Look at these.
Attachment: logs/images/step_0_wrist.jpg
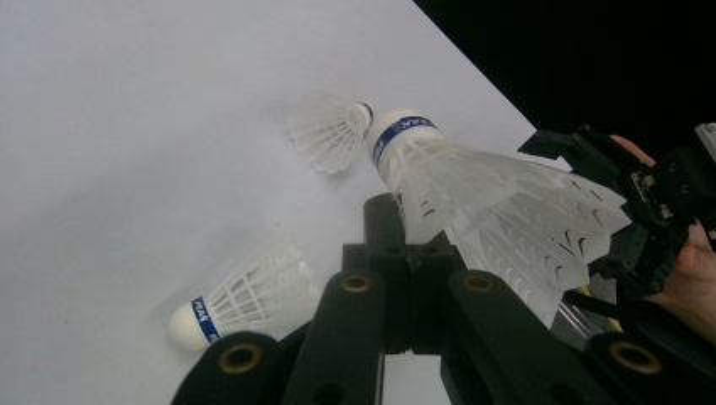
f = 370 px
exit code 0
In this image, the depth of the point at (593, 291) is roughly 151.2 centimeters.
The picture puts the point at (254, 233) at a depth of 25.2 centimeters.
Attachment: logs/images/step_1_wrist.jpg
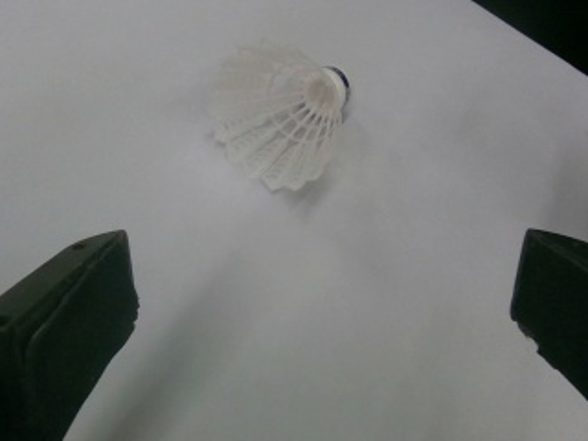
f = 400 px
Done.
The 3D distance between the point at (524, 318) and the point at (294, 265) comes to 10.6 centimeters.
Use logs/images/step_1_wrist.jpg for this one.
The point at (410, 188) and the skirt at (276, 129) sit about 8.0 centimeters from each other.
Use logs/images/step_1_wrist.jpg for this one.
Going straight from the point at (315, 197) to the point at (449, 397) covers 10.5 centimeters.
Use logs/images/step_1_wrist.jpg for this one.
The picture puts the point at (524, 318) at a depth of 7.7 centimeters.
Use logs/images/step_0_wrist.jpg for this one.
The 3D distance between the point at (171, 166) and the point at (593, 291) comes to 172.4 centimeters.
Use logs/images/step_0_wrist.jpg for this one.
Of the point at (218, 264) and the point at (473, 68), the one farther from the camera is the point at (473, 68).
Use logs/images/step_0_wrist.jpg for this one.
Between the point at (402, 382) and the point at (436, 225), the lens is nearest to the point at (436, 225).
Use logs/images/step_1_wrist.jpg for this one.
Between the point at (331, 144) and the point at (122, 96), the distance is 10.7 centimeters.
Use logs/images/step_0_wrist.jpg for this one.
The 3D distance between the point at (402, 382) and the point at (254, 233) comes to 14.5 centimeters.
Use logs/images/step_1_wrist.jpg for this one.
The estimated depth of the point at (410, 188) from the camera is 22.0 centimeters.
